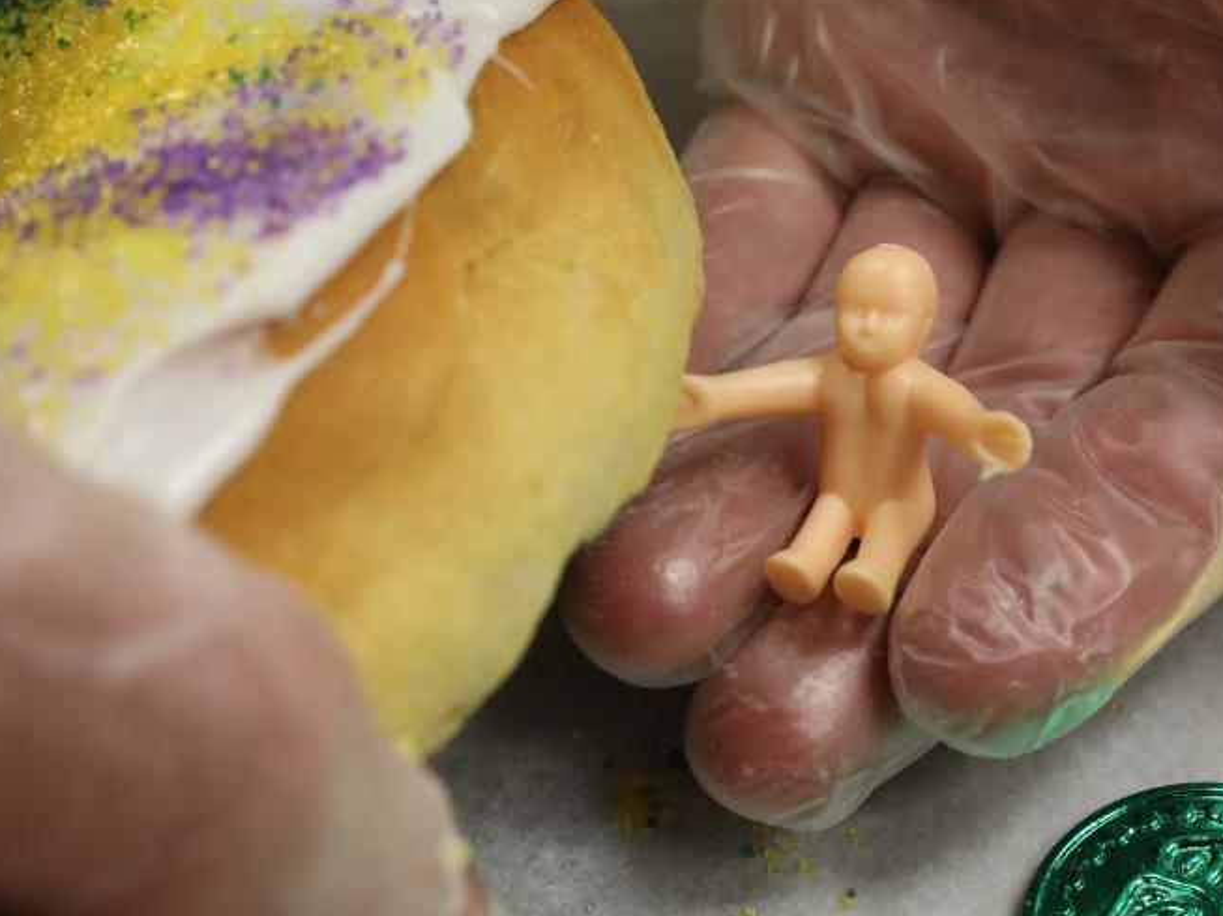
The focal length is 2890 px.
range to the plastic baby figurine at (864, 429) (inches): 9.3
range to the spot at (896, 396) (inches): 9.1
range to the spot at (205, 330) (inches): 7.2
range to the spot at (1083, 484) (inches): 9.4
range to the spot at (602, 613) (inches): 9.3
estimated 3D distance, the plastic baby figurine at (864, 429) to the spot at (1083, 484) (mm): 19
